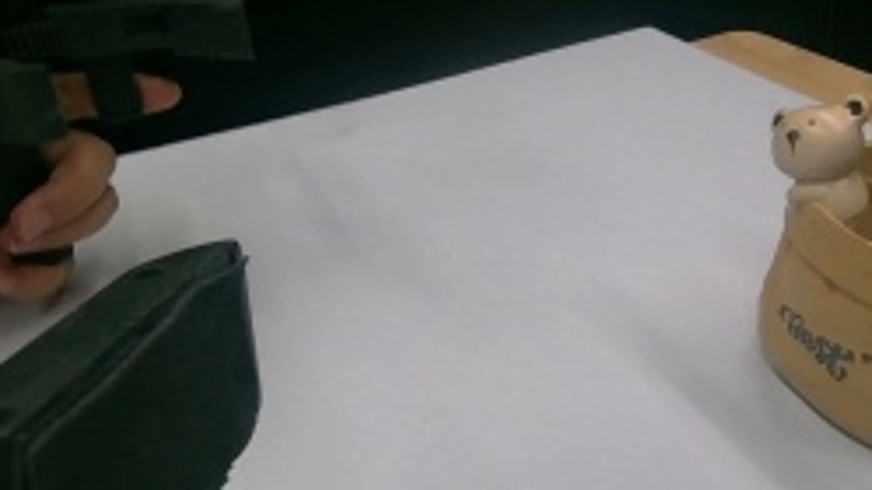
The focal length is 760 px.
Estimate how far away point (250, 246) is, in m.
0.373
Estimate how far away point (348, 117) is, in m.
0.497
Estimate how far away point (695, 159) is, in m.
0.428
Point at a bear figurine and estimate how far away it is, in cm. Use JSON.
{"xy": [817, 141], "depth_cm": 22.8}
